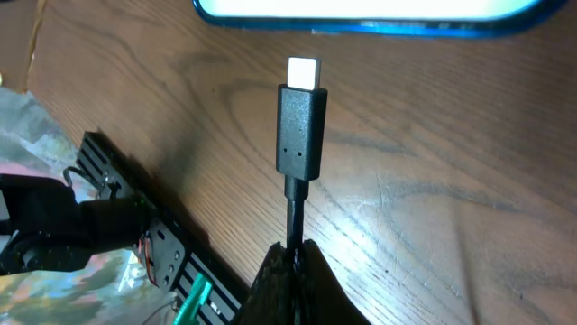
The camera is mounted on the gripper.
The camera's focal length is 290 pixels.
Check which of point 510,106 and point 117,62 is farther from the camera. point 117,62
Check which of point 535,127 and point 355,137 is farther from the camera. point 355,137
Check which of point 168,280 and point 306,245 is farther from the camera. point 168,280
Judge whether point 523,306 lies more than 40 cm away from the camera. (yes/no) no
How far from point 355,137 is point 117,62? 40.9 cm
